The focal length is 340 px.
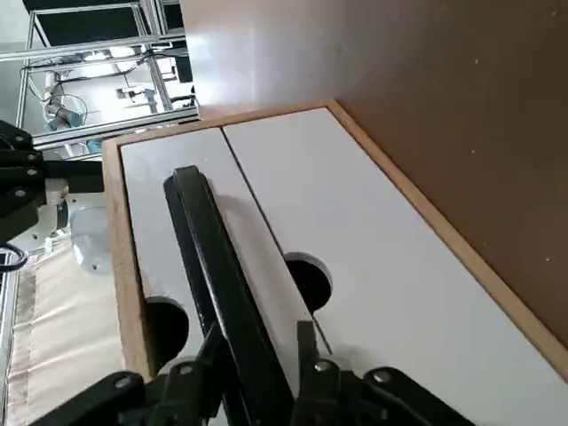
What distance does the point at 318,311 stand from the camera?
183 mm

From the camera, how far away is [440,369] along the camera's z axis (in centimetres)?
16.5

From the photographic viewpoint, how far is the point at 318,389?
97mm

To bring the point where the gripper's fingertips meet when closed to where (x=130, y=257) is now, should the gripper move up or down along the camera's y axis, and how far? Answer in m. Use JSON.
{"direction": "up", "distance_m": 0.029}

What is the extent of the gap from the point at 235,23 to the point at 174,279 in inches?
20.03

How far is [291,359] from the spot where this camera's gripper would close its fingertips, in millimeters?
21

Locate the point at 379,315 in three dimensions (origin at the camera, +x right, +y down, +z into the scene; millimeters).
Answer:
(50, 54, 183)

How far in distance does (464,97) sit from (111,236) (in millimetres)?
222

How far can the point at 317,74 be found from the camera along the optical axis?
13.56 inches

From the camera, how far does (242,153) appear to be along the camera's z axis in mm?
267

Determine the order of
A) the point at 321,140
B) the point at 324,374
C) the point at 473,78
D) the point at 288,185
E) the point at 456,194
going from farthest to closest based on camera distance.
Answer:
the point at 321,140, the point at 288,185, the point at 456,194, the point at 473,78, the point at 324,374

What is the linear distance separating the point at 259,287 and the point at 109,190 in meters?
0.129

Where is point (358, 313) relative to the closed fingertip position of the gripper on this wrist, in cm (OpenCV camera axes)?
(4.7, -0.2, 2.7)

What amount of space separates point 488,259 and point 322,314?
4.23 inches

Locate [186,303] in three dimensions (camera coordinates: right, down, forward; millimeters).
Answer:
(-53, 48, 184)

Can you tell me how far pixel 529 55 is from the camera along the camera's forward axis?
15.3 cm

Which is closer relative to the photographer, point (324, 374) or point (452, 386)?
point (324, 374)

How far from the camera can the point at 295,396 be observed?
0.145 metres

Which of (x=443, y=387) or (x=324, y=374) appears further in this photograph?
(x=443, y=387)

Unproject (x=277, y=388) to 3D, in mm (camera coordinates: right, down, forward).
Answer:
(-3, 64, 125)

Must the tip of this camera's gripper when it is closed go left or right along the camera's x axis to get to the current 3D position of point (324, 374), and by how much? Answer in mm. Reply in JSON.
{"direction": "right", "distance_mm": 20}

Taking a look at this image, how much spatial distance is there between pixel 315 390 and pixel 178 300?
0.363ft

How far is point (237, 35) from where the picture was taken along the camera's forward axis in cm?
56.8

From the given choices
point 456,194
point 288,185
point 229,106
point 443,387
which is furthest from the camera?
point 229,106

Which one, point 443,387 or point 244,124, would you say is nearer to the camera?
point 443,387

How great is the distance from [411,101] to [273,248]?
135mm

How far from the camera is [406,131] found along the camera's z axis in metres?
0.242
